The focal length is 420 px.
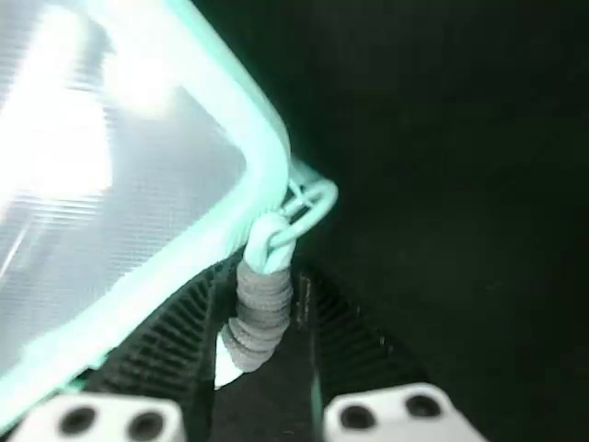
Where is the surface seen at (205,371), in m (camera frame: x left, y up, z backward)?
(0.018, -0.033, -0.091)

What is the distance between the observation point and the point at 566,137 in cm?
13.6

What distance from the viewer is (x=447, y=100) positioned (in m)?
0.135

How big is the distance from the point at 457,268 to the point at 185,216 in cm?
10.1

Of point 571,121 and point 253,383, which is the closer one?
point 571,121

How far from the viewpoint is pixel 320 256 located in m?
0.155

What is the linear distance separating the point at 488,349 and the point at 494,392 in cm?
2.2

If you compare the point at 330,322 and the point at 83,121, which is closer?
the point at 330,322

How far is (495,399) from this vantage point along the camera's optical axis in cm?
17.3

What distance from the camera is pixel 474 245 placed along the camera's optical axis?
151mm

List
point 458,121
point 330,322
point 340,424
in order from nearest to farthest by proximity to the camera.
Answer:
point 340,424, point 330,322, point 458,121

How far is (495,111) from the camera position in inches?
5.33

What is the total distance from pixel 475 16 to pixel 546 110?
0.038 meters

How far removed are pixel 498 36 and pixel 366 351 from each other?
0.103 metres

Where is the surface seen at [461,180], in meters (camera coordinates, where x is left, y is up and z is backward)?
(-0.059, 0.012, -0.143)

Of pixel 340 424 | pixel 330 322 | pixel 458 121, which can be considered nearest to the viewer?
pixel 340 424

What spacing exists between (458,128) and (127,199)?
11.7 cm

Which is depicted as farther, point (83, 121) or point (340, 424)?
point (83, 121)

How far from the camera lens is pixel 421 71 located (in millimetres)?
133

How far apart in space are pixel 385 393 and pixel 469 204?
0.087 m

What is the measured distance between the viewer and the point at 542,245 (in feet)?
0.488

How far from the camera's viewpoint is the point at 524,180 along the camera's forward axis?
0.142m

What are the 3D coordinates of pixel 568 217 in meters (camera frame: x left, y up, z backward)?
(-0.096, 0.000, -0.145)
